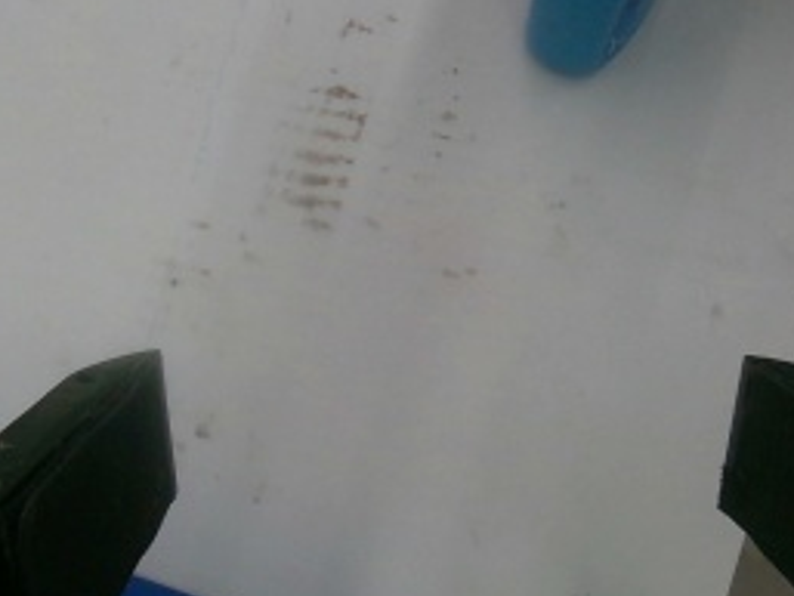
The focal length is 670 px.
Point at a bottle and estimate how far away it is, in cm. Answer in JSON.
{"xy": [591, 16], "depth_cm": 26.8}
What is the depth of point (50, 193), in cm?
34.9
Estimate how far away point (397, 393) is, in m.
0.32
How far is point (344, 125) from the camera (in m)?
0.33
